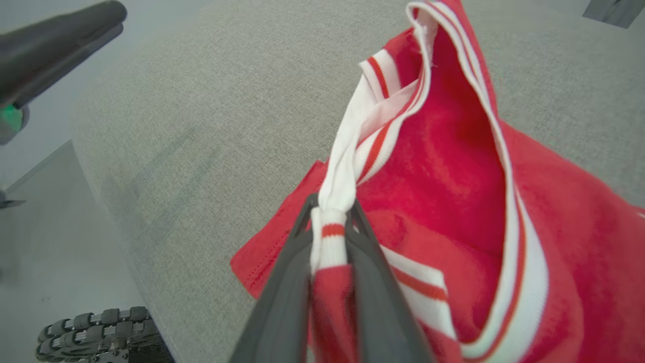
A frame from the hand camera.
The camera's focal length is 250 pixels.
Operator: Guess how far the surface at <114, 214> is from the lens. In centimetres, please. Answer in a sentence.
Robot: Looking through the camera, the surface at <114, 214> is about 22.9cm away.
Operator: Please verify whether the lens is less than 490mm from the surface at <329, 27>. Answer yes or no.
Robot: yes
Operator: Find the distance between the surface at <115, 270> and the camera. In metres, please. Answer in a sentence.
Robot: From where the picture was taken, the surface at <115, 270> is about 0.603m away.
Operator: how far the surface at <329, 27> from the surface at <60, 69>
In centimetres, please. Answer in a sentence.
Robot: The real-world distance between the surface at <329, 27> and the surface at <60, 69> is approximately 24.6cm.
